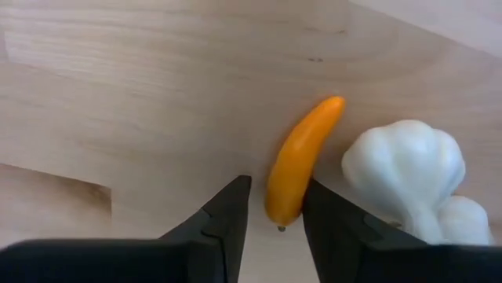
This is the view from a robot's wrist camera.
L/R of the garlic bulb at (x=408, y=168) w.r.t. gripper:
right
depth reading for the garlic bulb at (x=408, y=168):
7.6 cm
